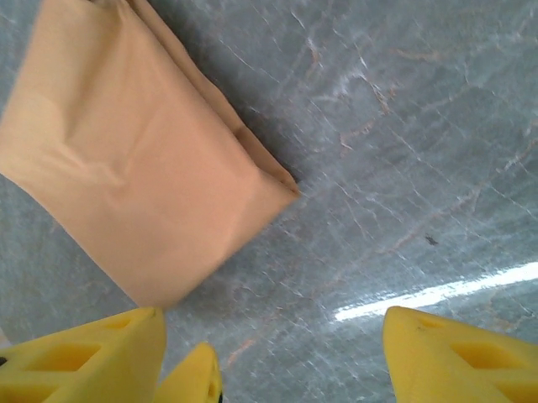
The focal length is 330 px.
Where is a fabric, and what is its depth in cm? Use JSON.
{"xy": [131, 149], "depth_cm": 24.0}
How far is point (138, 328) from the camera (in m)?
0.077
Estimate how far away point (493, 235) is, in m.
0.173
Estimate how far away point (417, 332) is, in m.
0.073
